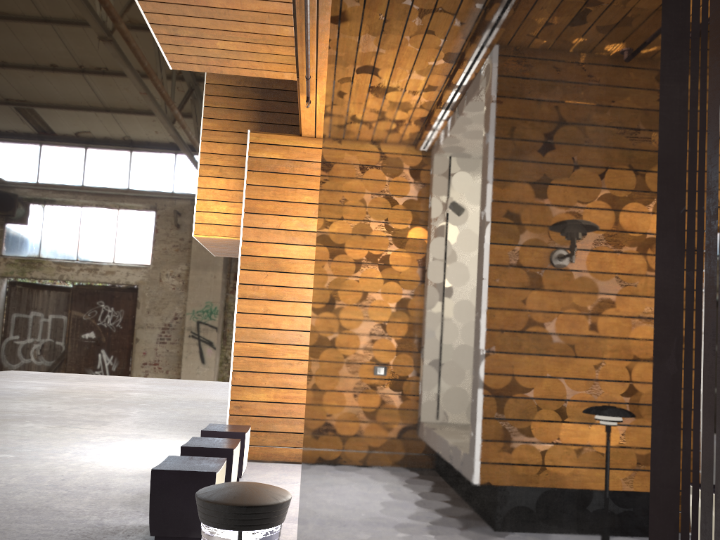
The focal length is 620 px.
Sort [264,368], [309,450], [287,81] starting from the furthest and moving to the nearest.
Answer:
1. [287,81]
2. [264,368]
3. [309,450]

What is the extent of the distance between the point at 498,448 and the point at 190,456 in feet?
9.16

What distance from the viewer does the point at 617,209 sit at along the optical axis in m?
1.40

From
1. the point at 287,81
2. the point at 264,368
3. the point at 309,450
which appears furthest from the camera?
the point at 287,81

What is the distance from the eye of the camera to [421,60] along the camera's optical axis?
1.39 metres

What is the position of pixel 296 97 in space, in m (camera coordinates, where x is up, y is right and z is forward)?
(2.34, -0.73, 7.14)

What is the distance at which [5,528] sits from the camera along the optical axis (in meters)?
3.42

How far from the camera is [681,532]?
4.46 feet

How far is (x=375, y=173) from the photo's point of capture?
1.36 m

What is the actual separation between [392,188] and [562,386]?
571mm

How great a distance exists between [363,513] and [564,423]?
475mm

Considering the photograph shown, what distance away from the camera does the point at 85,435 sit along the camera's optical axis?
260 inches

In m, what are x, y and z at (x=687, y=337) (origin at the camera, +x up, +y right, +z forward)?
(-0.08, 0.73, 1.39)

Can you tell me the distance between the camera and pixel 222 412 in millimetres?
9401

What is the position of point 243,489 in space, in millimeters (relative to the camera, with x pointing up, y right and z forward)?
(-522, -323, 1731)

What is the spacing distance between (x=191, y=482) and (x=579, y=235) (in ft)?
8.65

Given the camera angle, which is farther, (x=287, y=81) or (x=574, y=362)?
(x=287, y=81)

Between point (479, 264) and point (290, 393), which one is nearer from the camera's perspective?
point (479, 264)

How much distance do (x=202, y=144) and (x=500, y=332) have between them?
6303 mm

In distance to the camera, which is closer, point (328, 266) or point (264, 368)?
point (328, 266)

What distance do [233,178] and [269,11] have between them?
346 cm

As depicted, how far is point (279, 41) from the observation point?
160 inches

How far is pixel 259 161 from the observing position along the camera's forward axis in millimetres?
5865
